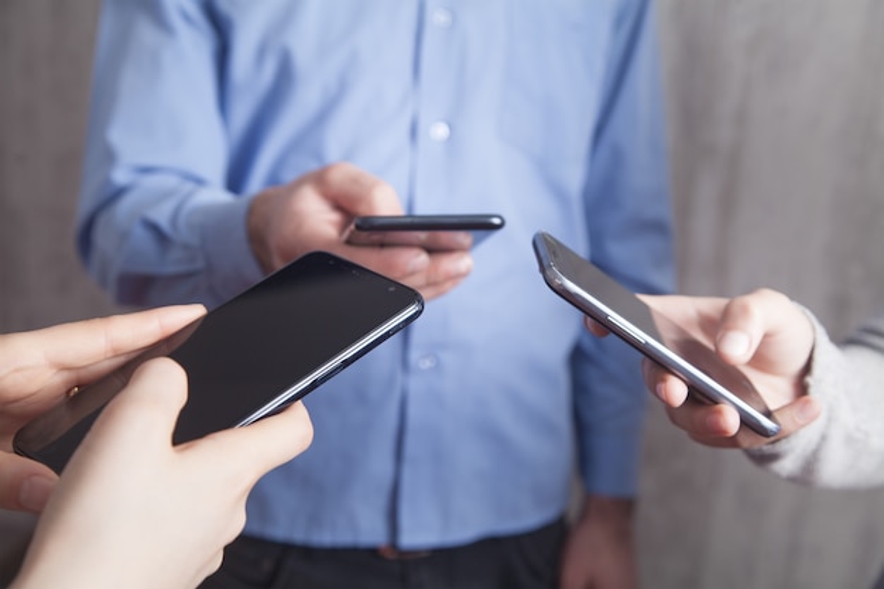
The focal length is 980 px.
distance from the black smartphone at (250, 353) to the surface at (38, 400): 0.077 m
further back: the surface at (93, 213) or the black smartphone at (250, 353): The surface at (93, 213)
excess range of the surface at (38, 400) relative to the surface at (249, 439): 0.059 m
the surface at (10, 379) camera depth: 0.333 m
